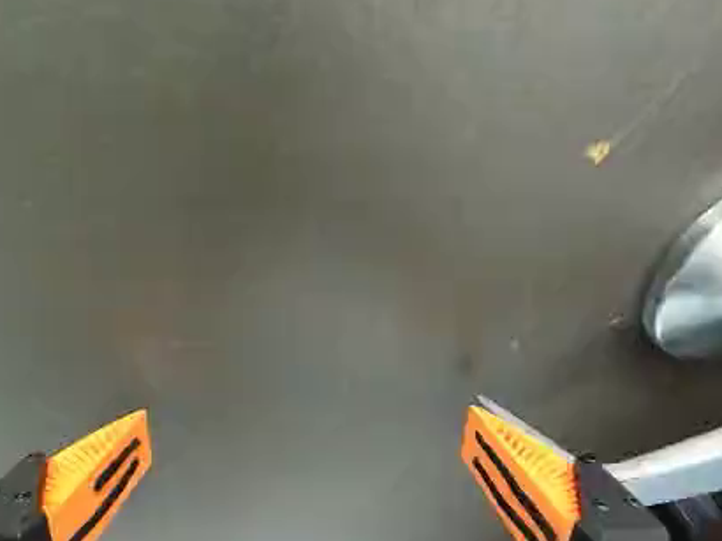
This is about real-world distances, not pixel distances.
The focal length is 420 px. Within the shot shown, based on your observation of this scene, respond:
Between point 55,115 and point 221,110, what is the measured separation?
0.141 ft

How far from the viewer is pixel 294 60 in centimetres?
11.8

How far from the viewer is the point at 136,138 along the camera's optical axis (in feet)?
0.37

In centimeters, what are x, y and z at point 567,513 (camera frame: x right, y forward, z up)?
(5.7, 11.7, -6.7)

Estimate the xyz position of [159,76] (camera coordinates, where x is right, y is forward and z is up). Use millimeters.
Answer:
(-53, 110, 50)

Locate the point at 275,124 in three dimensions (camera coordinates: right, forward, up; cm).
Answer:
(-2.5, 12.3, 4.1)

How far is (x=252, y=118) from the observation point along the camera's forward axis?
0.394 ft

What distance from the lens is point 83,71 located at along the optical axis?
104 mm

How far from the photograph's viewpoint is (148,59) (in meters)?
0.11

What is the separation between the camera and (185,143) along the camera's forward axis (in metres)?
0.12

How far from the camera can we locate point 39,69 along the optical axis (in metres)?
0.10

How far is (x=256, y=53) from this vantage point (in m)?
0.11

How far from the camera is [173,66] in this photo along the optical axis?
0.11 m
